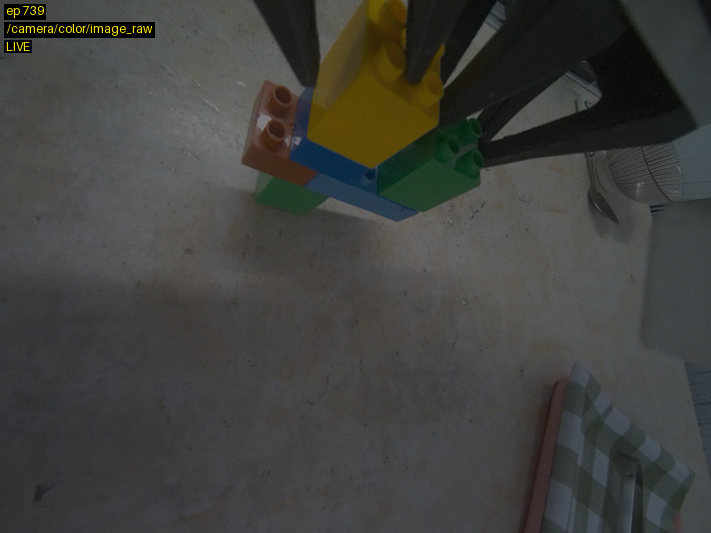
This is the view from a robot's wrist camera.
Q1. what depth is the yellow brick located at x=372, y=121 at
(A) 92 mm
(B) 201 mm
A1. (A) 92 mm

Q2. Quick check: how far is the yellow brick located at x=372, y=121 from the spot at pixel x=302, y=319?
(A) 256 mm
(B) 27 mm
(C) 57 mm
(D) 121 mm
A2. (D) 121 mm

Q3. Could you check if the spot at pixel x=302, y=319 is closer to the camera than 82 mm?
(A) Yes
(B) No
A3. (B) No

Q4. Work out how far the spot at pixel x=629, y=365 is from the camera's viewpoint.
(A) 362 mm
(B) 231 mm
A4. (A) 362 mm

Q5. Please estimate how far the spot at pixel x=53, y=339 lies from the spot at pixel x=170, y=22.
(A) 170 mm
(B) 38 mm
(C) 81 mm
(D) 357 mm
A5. (A) 170 mm

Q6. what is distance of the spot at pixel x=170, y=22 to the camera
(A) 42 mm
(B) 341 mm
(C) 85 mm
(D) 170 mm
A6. (D) 170 mm

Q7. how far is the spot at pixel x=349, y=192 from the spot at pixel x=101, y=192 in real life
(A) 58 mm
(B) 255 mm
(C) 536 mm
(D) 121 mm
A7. (D) 121 mm

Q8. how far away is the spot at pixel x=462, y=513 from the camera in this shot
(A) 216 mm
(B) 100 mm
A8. (A) 216 mm

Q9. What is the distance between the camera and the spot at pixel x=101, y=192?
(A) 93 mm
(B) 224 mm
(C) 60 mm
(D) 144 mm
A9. (D) 144 mm

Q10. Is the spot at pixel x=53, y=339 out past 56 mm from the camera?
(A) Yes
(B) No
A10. (A) Yes

